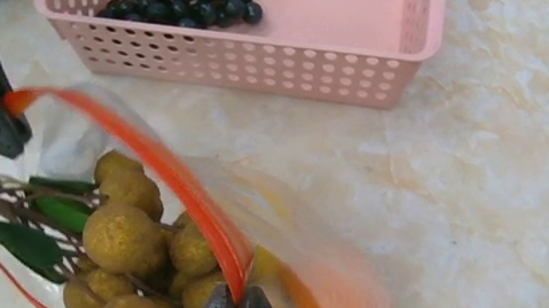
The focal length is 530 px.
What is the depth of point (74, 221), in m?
0.208
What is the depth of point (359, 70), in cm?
38.5
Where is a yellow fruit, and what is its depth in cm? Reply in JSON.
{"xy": [122, 239], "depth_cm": 18.6}
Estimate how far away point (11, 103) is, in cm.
25.1
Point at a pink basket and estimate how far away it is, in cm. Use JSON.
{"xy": [348, 31], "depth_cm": 45.8}
